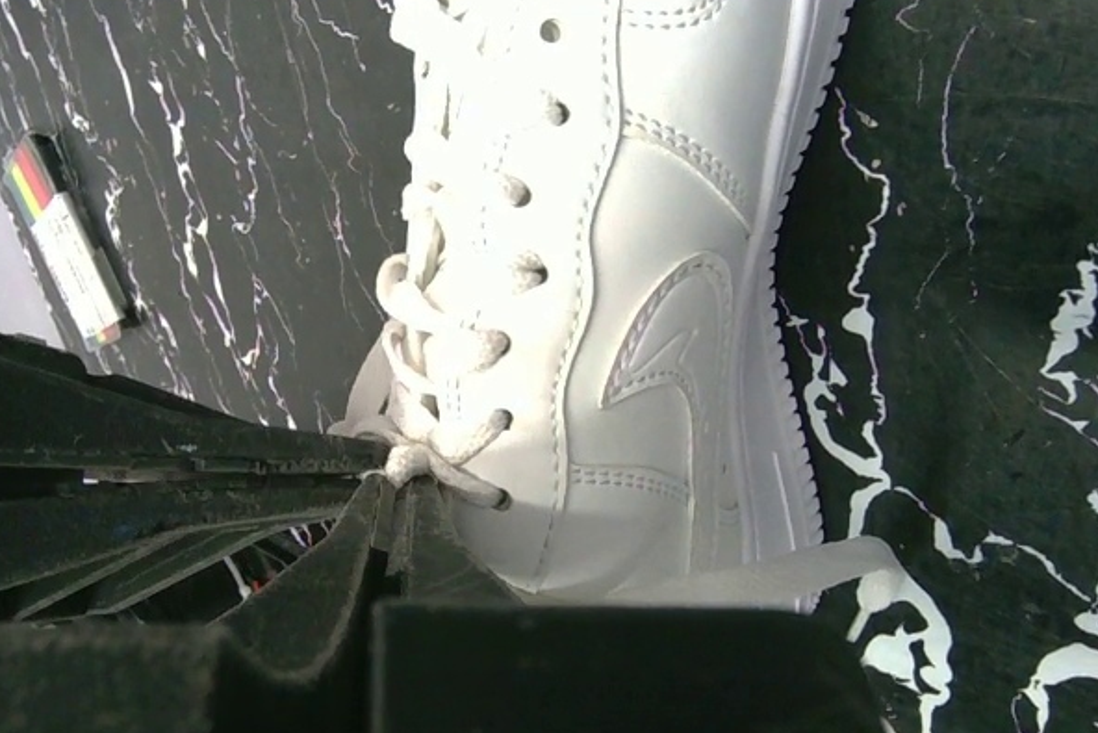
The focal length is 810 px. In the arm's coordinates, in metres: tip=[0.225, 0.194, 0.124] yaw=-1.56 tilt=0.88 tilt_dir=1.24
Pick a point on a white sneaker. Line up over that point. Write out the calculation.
White sneaker: pixel (572, 383)
Spot straight below the gripper: (724, 300)
Error right in the picture ≈ 0.018 m, after correcting for the viewing angle (in raw pixels, the point is left of the landing spot)
Error up in the picture ≈ 0.023 m, after correcting for the viewing angle (in raw pixels, the point is below the landing spot)
Picture right, in the arm's axes = (cos(yaw), sin(yaw)) = (cos(-1.56), sin(-1.56)) = (0.011, -1.000)
Picture up, in the arm's axes = (-sin(yaw), cos(yaw)) = (1.000, 0.011)
Move = error right × picture right + error up × picture up = 0.018 × (0.011, -1.000) + 0.023 × (1.000, 0.011) = (0.023, -0.018) m
Target = tip + move = (0.225, 0.194) + (0.023, -0.018) = (0.248, 0.176) m
Distance to move = √(0.023² + (-0.018)²) = 0.029 m
Lined up before moving (within 0.02 m)? 0.029 ≥ 0.02, so no
